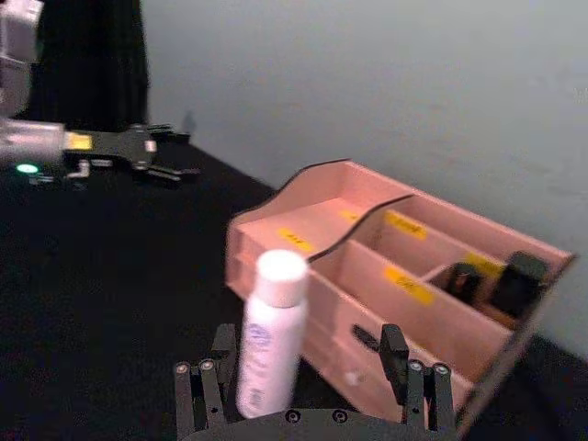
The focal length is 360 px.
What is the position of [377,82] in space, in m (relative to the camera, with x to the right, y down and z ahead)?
(0.121, -0.197, 0.511)

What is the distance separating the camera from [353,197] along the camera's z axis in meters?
0.492

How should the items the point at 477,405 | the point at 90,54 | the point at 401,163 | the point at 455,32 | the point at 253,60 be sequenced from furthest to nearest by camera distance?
the point at 90,54 → the point at 253,60 → the point at 401,163 → the point at 455,32 → the point at 477,405

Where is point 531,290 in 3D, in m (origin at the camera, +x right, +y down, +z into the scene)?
(0.178, 0.052, 0.266)

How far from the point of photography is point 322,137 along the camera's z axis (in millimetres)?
607

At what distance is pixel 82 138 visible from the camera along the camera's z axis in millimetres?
418

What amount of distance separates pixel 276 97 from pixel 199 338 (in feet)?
1.511

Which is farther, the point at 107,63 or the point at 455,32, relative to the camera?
the point at 107,63

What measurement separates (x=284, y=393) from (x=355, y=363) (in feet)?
0.230

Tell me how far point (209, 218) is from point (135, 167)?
7.36 inches

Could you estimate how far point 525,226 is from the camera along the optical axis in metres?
0.423

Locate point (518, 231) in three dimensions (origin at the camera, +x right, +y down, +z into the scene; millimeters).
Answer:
(272, 12, 430)

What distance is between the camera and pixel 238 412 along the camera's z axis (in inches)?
11.79

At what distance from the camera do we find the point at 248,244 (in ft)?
1.320

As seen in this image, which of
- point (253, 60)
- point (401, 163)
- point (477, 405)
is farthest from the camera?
point (253, 60)

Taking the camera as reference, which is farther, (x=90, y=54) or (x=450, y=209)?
(x=90, y=54)

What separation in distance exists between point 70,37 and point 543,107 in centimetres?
96.9

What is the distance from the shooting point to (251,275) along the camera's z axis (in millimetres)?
415

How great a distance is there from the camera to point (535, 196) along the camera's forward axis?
408 mm

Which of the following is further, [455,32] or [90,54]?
[90,54]

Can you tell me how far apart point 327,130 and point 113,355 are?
44.2 centimetres

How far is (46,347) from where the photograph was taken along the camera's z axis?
33.0cm

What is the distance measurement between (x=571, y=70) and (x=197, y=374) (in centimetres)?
43.8
